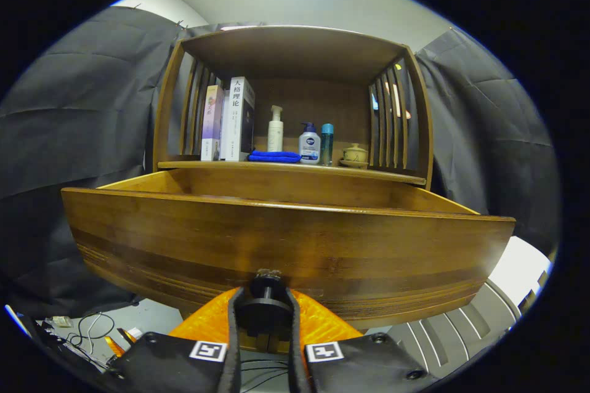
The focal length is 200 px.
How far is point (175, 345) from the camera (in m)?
0.061
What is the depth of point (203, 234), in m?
0.147
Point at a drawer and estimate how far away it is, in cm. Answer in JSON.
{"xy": [289, 246], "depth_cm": 14.1}
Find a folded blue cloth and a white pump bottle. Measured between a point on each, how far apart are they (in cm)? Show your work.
Folded blue cloth: pixel (274, 154), depth: about 50.1 cm
White pump bottle: pixel (275, 129), depth: about 53.3 cm
Gap in the image plane: about 10.3 cm
Depth gap = 53.3 - 50.1 = 3.2 cm
Total distance = sqrt(gap in the image plane^2 + depth gap^2) = sqrt(10.3^2 + 3.2^2) = 10.8 cm
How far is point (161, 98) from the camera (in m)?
0.316
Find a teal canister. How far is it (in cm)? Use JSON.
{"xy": [327, 142], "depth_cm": 53.4}
